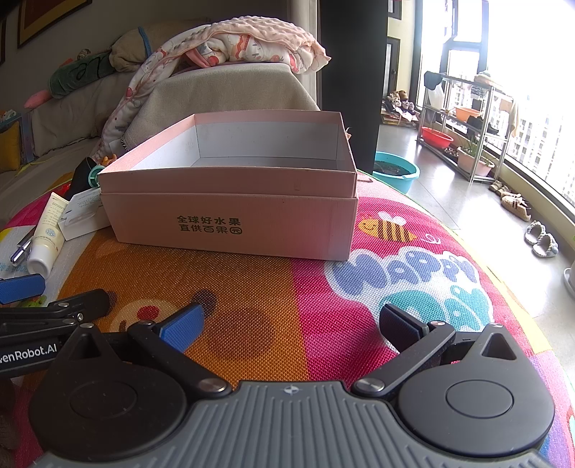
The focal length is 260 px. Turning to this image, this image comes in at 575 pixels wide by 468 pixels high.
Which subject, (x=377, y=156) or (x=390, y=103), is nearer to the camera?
(x=377, y=156)

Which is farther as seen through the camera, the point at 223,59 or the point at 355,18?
the point at 355,18

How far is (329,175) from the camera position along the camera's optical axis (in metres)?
0.153

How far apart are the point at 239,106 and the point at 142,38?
2.754 ft

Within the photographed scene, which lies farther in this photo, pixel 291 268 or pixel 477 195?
pixel 477 195

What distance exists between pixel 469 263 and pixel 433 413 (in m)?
0.204

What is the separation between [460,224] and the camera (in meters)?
1.230

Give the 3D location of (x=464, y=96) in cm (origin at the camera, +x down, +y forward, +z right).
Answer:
(-137.6, 186.4, 164.6)

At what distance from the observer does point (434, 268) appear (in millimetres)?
185

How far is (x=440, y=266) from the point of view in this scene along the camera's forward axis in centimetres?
18.7

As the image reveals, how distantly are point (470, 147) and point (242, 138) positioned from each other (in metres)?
2.130

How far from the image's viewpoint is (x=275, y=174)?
15.6 centimetres

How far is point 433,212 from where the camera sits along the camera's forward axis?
4.252ft

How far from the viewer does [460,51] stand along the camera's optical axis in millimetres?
1794

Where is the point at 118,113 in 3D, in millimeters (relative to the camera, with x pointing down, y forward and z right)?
(-263, 419, -352)

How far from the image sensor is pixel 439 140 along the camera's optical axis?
6.912ft

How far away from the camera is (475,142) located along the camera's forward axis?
162.4cm

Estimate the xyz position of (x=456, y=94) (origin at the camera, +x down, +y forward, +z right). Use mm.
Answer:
(-1423, 1930, 1601)

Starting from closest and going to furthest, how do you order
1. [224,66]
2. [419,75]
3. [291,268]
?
[291,268], [224,66], [419,75]

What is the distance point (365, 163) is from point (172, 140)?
3.096 ft

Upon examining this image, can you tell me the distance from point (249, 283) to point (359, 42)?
3.152 ft

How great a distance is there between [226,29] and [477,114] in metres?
2.126

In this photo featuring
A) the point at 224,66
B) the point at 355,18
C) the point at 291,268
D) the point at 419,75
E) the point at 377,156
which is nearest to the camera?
the point at 291,268
